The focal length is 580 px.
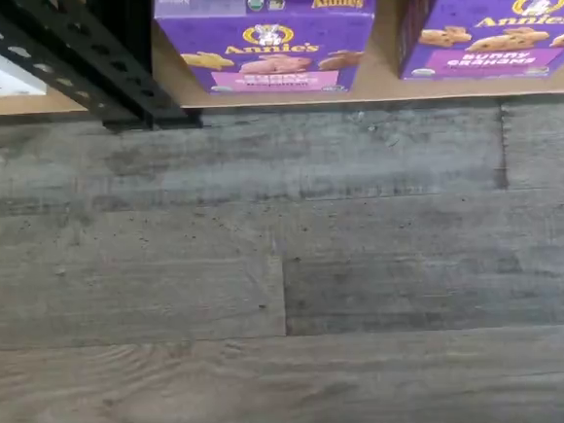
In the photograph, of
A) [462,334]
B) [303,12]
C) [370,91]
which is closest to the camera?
[303,12]

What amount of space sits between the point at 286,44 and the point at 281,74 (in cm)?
7.3

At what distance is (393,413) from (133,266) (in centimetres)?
31.1

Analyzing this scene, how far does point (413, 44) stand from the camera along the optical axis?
47.1 centimetres

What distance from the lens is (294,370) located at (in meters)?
0.61

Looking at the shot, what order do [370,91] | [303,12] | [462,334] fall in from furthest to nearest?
[462,334], [370,91], [303,12]

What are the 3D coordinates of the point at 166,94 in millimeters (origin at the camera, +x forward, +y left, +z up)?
(519, 101, 102)

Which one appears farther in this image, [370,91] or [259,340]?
[259,340]

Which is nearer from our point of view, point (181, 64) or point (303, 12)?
point (303, 12)

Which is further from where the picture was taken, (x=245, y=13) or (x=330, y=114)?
(x=330, y=114)

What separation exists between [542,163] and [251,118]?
1.018 feet

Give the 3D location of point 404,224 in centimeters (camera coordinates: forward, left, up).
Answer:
(61.4, -12.9, -1.3)

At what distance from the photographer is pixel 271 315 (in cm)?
61.5

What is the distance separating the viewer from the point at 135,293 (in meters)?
0.63

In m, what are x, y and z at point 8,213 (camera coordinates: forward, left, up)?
(0.644, 0.295, -0.002)

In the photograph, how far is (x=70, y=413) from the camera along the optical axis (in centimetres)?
62.0

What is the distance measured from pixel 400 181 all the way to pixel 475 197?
0.08m

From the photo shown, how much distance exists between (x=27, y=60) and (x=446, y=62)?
0.33 meters

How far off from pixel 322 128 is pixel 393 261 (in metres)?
0.16

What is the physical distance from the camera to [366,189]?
0.62m

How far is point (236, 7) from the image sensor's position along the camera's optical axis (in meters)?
0.36

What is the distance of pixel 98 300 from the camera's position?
0.63 meters

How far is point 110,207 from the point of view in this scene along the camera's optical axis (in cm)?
63.7
